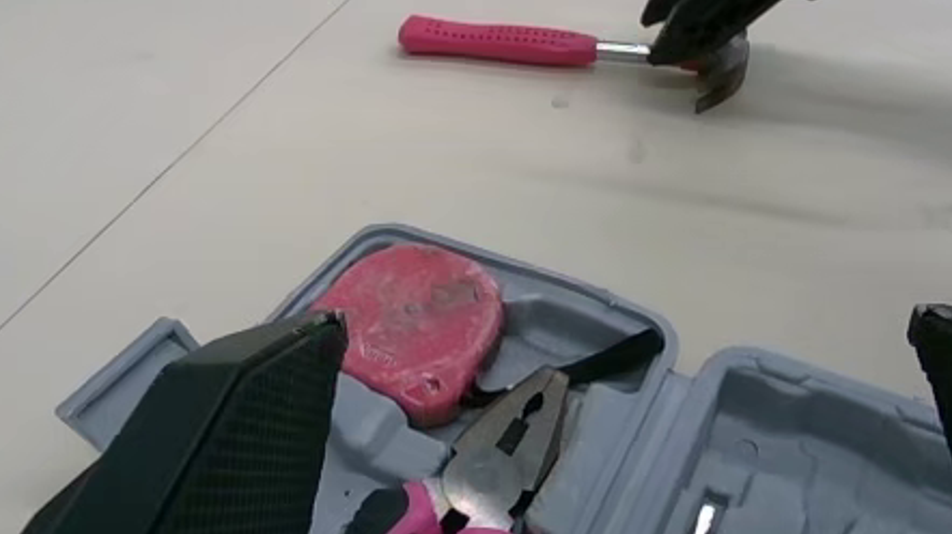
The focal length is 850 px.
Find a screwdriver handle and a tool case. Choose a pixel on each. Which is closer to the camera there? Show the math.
Screwdriver handle: pixel (528, 46), depth ≈ 43.4 cm
Tool case: pixel (849, 526), depth ≈ 22.6 cm
Compare the depths: 22.6 < 43.4
Answer: tool case
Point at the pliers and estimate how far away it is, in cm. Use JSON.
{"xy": [505, 457], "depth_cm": 23.8}
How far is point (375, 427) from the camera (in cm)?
24.5
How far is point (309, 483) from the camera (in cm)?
9.1
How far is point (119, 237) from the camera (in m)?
0.341
